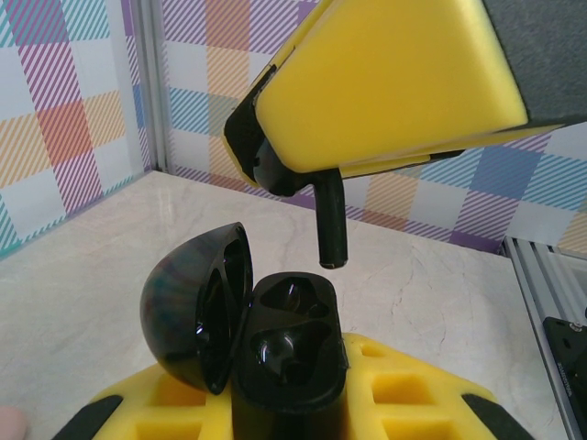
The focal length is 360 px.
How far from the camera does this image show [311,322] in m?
0.074

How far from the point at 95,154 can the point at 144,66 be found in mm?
203

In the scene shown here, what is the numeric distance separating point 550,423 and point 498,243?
37.9cm

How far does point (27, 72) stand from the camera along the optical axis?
50.7 cm

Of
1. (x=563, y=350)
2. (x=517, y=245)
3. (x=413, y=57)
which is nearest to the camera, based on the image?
(x=413, y=57)

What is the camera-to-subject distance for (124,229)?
0.581 m

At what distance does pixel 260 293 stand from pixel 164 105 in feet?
2.520

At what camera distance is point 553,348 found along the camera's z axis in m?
0.439

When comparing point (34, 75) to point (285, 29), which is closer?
point (34, 75)

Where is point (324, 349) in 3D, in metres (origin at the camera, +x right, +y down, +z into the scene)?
(0.007, 0.024, 0.068)

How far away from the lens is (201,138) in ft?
2.573

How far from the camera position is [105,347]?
1.284ft

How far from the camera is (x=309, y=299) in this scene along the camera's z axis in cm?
8.7

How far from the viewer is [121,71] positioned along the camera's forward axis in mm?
673

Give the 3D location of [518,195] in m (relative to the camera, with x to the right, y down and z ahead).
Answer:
(0.405, -0.045, 0.627)

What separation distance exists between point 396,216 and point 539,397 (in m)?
0.393

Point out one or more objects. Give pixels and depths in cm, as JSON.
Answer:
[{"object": "black earbud", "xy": [332, 220], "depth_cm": 7.5}, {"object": "black charging case", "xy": [291, 353], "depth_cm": 6.9}]

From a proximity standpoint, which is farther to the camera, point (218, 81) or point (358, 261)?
point (218, 81)
